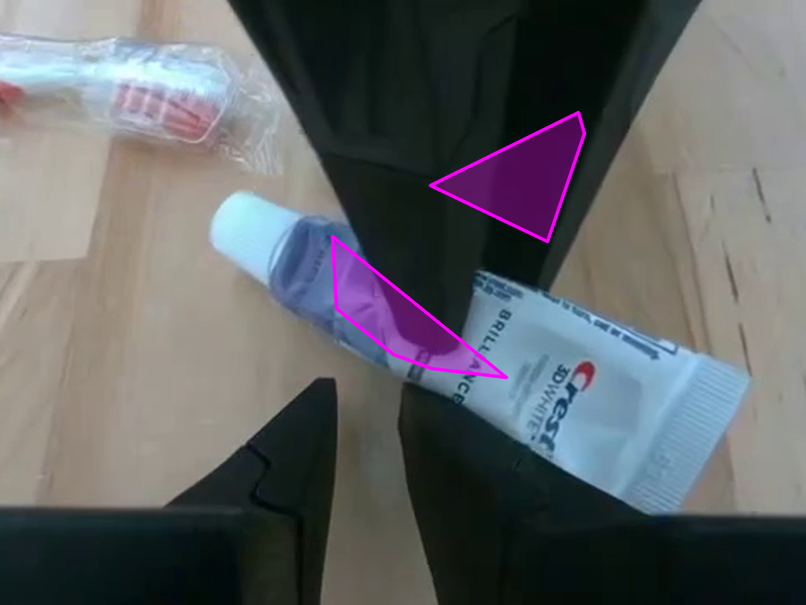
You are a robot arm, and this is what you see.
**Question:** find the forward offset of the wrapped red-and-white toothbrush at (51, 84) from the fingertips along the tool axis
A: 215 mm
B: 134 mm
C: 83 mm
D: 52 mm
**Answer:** C

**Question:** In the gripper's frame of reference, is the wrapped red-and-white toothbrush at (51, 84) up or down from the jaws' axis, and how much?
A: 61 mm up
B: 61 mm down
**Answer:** A

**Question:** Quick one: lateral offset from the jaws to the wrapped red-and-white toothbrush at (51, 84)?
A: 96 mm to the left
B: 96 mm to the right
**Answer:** A

